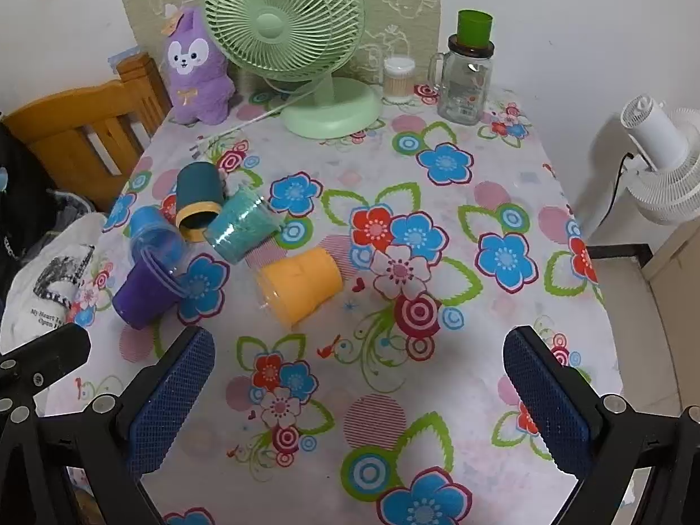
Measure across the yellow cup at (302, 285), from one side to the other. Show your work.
Physical span ~ 5.8 cm
Edges: (284, 258), (317, 307)
Span in pixels = sqrt((317 - 284)**2 + (307 - 258)**2) = 59 px
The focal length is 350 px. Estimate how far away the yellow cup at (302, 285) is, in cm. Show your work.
Distance = focal length * physical span / span in pixels = 350 * 5.8 / 59 = 34.4 cm
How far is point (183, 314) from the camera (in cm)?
36.7
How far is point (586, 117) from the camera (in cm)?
67.1
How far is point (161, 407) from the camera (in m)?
0.07
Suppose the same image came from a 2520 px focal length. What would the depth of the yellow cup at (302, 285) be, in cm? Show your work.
Distance = focal length * physical span / span in pixels = 2520 * 5.8 / 59 = 247.7 cm
